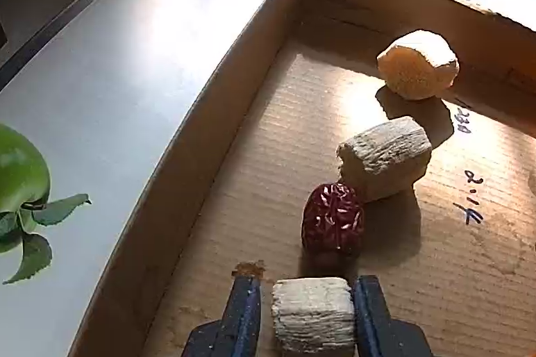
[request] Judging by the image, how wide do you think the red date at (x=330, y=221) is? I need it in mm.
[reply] Around 20 millimetres, I'd say.
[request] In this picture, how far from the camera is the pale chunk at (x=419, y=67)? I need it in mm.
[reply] It's 183 millimetres away.
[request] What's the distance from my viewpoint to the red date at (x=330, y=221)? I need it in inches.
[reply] Around 5.5 inches.
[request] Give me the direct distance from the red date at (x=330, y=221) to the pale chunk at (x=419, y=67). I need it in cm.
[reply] Straight line: 8.8 centimetres.
